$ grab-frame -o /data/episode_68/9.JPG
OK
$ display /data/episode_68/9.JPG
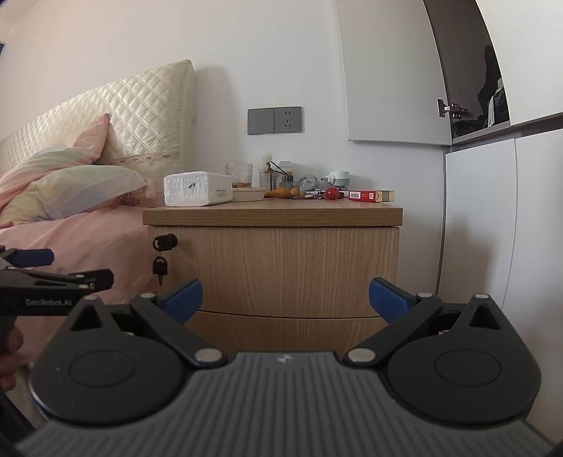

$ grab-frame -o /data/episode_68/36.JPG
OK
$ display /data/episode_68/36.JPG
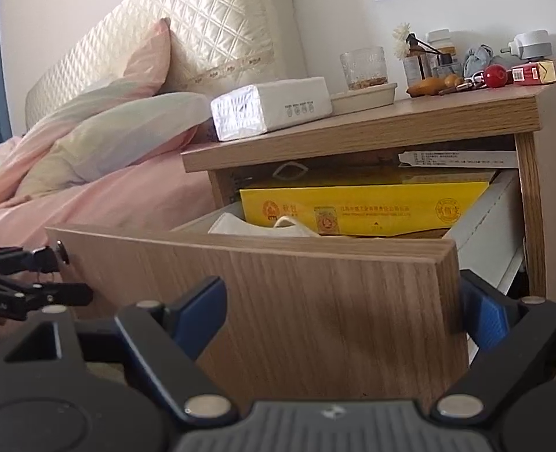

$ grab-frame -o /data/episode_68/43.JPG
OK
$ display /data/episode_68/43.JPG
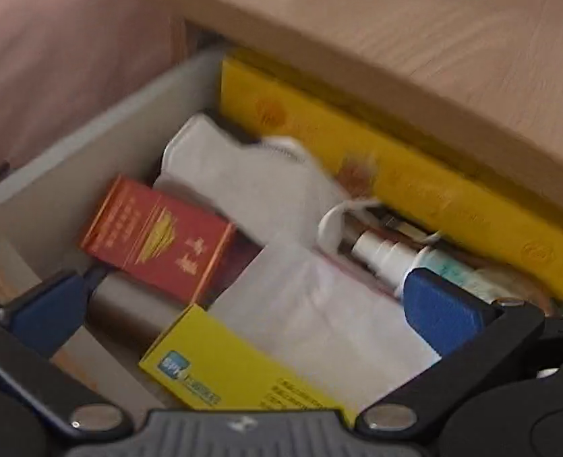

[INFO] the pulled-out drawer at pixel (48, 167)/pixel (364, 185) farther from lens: pixel (364, 185)
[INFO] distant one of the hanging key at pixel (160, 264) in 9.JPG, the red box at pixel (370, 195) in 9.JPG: red box
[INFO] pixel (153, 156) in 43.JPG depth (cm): 33
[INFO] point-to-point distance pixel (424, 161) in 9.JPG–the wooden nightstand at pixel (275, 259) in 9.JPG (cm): 63
